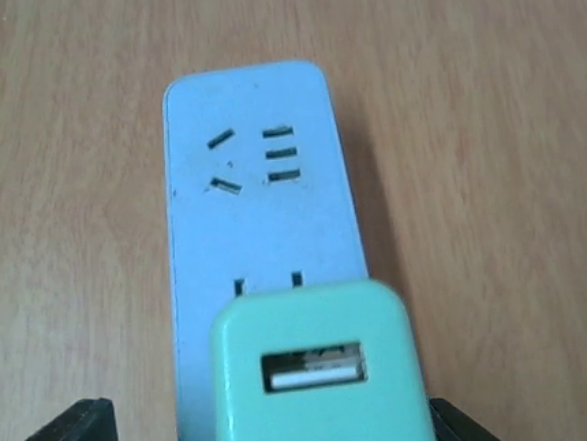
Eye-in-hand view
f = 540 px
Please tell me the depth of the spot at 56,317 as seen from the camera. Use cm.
14.3
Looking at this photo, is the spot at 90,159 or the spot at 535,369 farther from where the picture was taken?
spot at 90,159
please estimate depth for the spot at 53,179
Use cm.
16.3
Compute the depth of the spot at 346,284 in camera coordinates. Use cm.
6.9
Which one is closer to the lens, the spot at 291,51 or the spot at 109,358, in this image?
spot at 109,358
